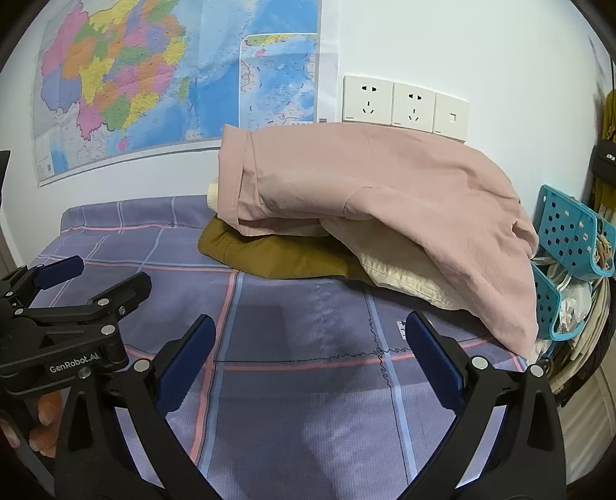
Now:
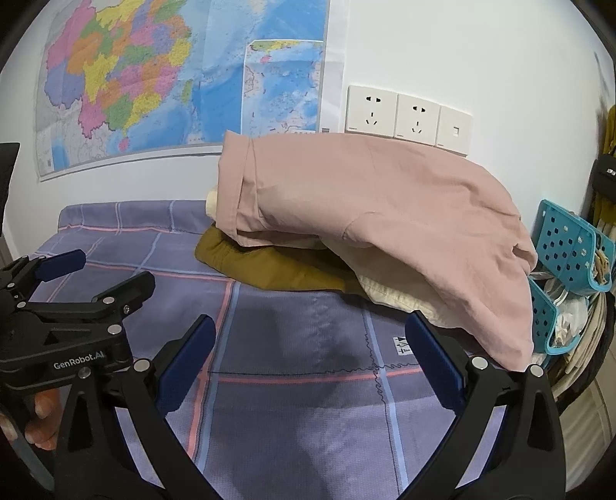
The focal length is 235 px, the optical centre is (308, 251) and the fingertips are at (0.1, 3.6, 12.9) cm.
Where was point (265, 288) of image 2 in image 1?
[268, 277]
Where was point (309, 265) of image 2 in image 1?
[311, 252]
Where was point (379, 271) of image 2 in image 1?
[381, 251]
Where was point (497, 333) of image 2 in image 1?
[501, 310]
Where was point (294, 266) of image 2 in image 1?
[296, 253]
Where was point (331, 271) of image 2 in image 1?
[333, 257]
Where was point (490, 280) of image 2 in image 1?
[491, 257]
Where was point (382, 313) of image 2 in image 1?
[385, 297]
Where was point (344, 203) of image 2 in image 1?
[343, 181]
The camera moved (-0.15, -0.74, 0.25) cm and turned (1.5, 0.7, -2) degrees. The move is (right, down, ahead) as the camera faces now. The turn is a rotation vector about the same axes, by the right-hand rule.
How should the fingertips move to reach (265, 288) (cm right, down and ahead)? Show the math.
Same point in image 1: (268, 277)
Lens distortion: small
With the camera's turn undone = (268, 277) rotated by (-1.5, -0.7, 2) degrees = (264, 282)
Disparity in y = 282 - 288 = -6 px, too small to triangulate
Estimated depth ≈ 28.7 cm
Right of the camera ≈ -5.3 cm
Down from the camera ≈ 4.7 cm
Offset = (right, down, depth) - fingertips = (-5.3, 4.7, 28.7) - (0.1, 3.6, 12.9) = (-5.4, 1.1, 15.8) cm
Would the fingertips close on that exact spot? no
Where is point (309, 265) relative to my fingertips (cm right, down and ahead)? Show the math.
Same point in image 1: (311, 252)
Lens distortion: small
With the camera's turn undone = (311, 252) rotated by (-1.5, -0.7, 2) degrees = (308, 258)
Disparity in y = 258 - 265 = -7 px, too small to triangulate
Estimated depth ≈ 28.5 cm
Right of the camera = (x - centre x) × depth / focal length = (309 - 308) × 28.5 / 235 = 0.1 cm
Down from the camera = (y - centre y) × depth / focal length = (265 - 251) × 28.5 / 235 = 1.7 cm
Offset = (right, down, depth) - fingertips = (0.1, 1.7, 28.5) - (0.1, 3.6, 12.9) = (0.0, -1.9, 15.6) cm
Would the fingertips close on that exact spot? no
